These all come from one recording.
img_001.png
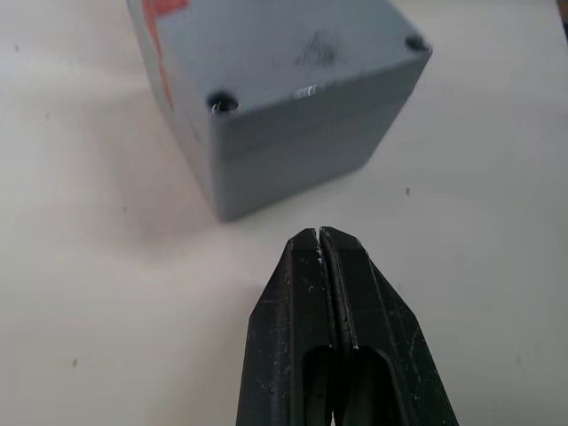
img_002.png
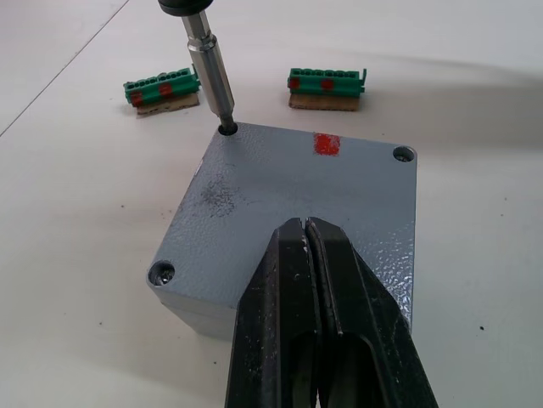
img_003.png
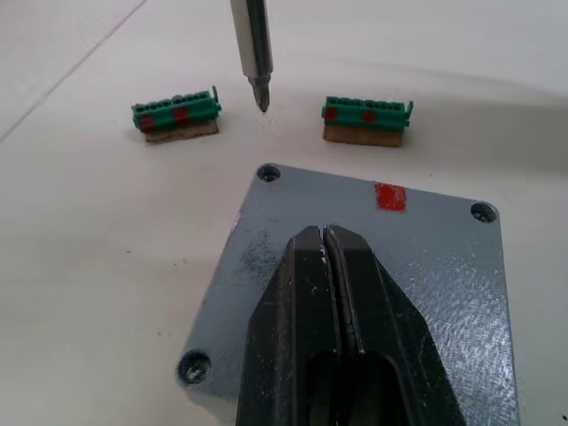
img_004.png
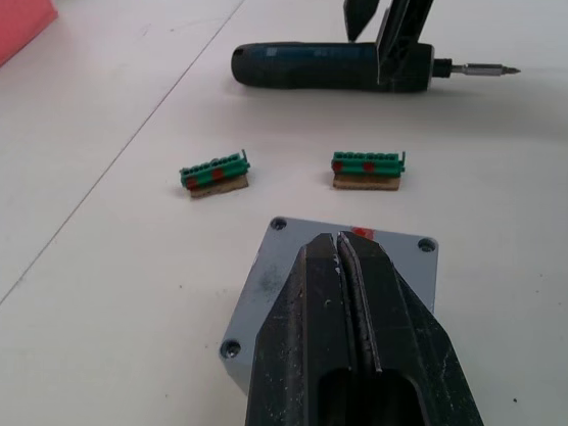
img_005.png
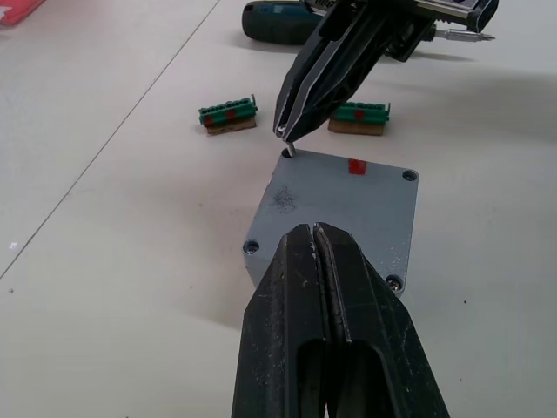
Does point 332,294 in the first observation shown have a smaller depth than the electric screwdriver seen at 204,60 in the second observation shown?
yes

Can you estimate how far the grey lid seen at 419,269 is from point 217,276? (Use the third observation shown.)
around 0.053 m

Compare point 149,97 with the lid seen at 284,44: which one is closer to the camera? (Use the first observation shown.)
the lid seen at 284,44

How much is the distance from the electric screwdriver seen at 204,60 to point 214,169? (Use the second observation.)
around 0.035 m

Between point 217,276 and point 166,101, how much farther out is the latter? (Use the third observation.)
around 0.107 m

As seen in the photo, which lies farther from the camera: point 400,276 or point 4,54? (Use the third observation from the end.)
point 4,54

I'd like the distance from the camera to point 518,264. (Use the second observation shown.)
around 0.153 m

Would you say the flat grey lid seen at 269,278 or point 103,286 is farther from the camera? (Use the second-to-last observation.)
point 103,286

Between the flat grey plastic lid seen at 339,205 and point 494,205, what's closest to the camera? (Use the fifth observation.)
the flat grey plastic lid seen at 339,205

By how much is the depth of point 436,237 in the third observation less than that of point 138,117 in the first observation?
0.040 m

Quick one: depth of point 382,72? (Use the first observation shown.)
around 0.096 m

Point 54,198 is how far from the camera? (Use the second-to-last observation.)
around 0.300 m

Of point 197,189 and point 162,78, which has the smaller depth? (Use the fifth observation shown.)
point 197,189

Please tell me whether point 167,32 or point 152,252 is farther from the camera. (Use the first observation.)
point 152,252

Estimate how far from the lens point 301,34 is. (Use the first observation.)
around 0.096 m

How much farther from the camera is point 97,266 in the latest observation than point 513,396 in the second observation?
0.098 m

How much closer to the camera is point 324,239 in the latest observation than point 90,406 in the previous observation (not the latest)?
0.117 m

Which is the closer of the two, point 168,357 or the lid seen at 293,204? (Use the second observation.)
the lid seen at 293,204

